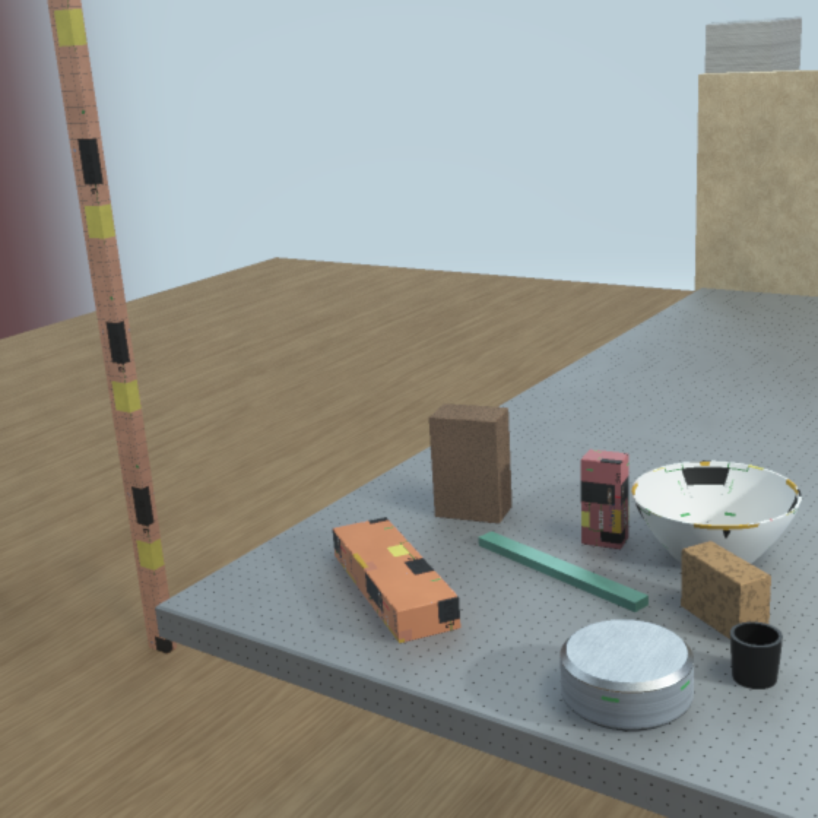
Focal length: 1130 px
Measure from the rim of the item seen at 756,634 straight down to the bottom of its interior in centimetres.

2.8

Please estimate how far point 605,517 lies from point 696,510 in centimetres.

8.6

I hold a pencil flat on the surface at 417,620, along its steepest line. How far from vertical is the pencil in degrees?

0

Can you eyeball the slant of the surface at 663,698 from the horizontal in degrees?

90

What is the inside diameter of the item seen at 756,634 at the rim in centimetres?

2.8

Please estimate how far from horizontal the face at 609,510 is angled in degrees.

90

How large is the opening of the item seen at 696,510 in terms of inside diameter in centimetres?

12.9

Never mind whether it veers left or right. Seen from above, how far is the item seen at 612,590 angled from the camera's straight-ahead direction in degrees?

39

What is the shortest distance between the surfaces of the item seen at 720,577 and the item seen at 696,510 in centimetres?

1.4

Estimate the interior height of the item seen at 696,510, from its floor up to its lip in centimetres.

5.2

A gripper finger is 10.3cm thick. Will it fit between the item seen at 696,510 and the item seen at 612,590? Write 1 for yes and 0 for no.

0

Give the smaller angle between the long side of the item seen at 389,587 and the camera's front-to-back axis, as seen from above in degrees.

19

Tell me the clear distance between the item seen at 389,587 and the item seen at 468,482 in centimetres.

6.7

